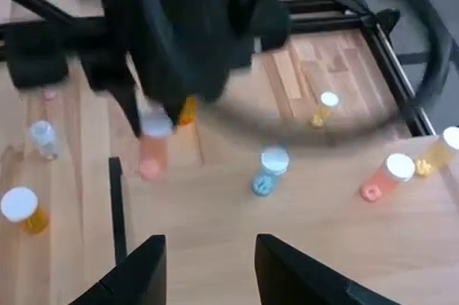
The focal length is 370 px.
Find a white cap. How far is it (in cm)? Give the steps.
Position in the image: (18, 204)
Endpoints: (5, 217), (31, 190)
Size in the image = √((31 − 5)² + (217 − 190)²) = 37 px
Physical size ≈ 4.6 cm
Distance = focal length × physical size / size in the image = 370 × 4.6 / 37 = 46.0 cm
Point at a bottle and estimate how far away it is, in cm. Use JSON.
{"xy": [273, 155], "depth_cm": 34.3}
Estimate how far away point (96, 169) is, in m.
0.571
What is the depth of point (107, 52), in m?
0.234
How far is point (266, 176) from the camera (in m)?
0.357
